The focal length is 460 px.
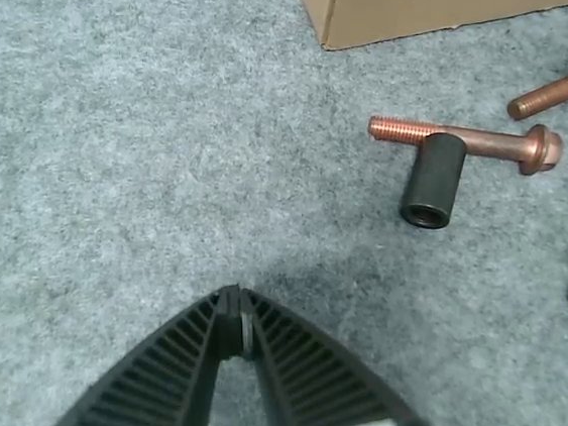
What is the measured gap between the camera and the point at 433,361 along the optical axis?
0.146 m

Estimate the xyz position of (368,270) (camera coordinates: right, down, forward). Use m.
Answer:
(0.028, 0.019, 0.154)

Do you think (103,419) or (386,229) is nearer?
(103,419)

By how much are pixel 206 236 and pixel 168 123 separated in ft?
0.151

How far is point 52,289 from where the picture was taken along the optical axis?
5.61 inches

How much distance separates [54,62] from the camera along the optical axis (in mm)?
171

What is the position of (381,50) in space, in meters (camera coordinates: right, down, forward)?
(0.039, -0.064, 0.186)

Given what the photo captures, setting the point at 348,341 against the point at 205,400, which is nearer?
the point at 205,400

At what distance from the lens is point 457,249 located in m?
0.159

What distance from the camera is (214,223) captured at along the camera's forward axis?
15.5 cm

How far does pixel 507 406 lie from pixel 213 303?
9.6 cm

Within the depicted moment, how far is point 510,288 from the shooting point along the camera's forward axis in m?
0.156

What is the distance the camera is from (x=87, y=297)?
14.3cm

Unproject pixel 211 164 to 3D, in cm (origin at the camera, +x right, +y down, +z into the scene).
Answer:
(-2.6, -1.8, 16.3)

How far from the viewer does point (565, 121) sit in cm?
18.0

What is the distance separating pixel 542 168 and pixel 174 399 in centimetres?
14.5

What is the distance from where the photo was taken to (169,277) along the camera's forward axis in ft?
0.484

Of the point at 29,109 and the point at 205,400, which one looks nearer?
the point at 205,400

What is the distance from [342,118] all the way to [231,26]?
0.196 ft

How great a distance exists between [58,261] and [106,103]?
0.200ft

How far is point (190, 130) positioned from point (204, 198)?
27mm
